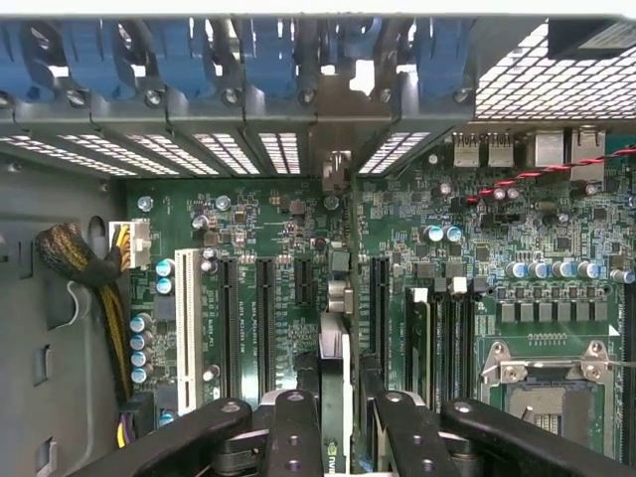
The distance from the camera to the green motherboard located at (556, 269) is 0.21 m.
The distance from the camera to the gpu located at (335, 369) is 0.13 m.
The distance from the camera to the point at (163, 395) is 0.21 m.
The distance from the camera to the point at (178, 20) is 0.08 m.
